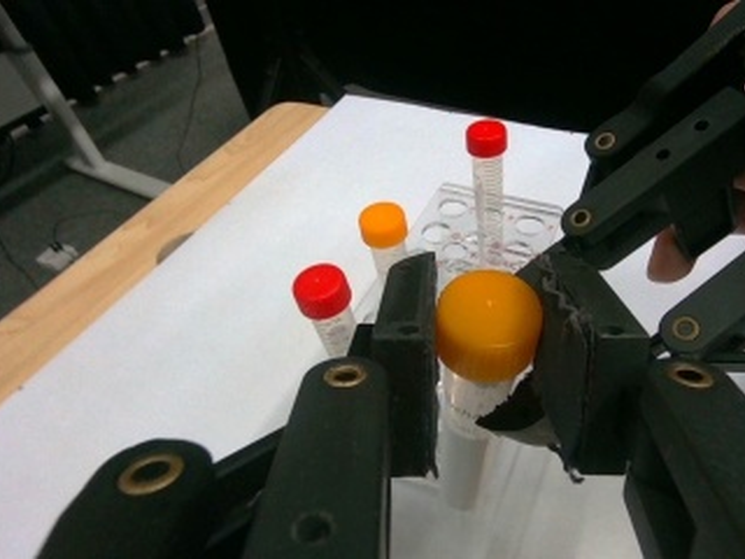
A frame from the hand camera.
> narrower than 40 mm, the red cap at x=322, y=289?
Yes
> What is the distance between the camera and the red cap at x=322, y=289? Use millimeters. No need to be exact. Digits only.
190
